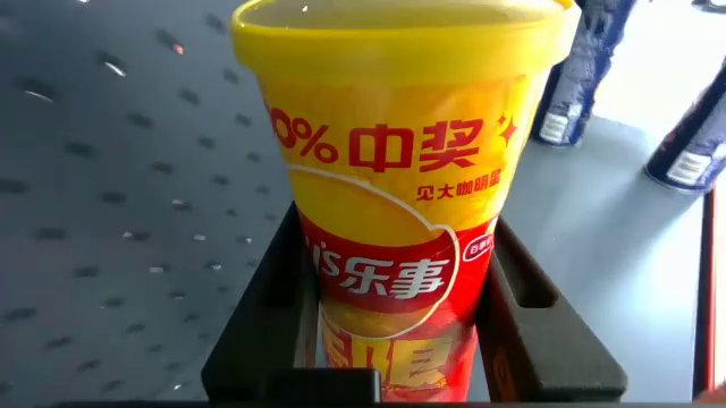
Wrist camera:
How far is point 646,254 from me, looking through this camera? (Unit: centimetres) 34.8 centimetres, roughly.
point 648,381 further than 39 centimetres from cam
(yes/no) No
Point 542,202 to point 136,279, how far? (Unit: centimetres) Straight line: 38.9 centimetres.
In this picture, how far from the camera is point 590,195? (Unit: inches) Depth: 16.3 inches.
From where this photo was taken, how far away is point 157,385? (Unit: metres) It's 0.248 metres away.
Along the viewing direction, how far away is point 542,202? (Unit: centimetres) Its depth is about 41.1 centimetres.
